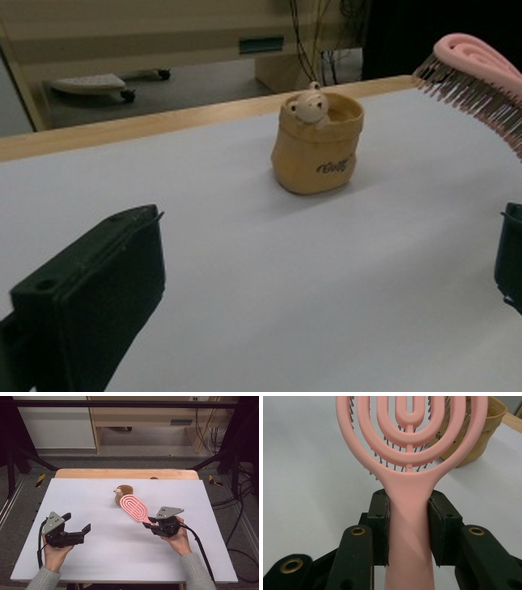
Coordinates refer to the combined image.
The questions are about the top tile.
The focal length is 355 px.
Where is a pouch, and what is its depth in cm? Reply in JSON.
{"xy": [316, 147], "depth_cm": 31.5}
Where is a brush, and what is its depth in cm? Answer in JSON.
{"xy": [499, 102], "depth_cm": 20.5}
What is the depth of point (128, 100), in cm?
182.2
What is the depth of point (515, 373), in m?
0.224
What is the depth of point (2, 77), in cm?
111.5
